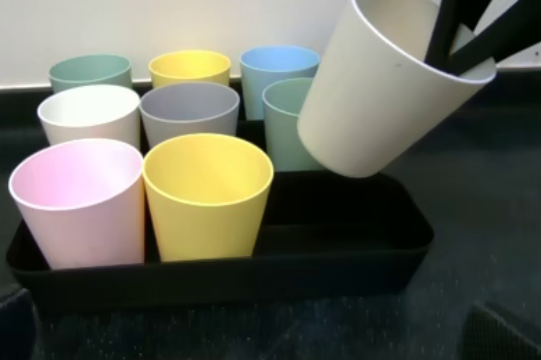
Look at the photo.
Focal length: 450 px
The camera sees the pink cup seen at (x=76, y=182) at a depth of 30.1 centimeters.
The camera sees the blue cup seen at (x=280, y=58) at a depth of 47.9 centimeters.
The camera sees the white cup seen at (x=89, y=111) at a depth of 37.6 centimeters.
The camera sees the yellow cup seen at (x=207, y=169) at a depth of 31.4 centimeters.
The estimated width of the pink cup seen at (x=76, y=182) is 6.9 centimeters.
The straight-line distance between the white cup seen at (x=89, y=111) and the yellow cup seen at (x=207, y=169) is 12.9 centimeters.
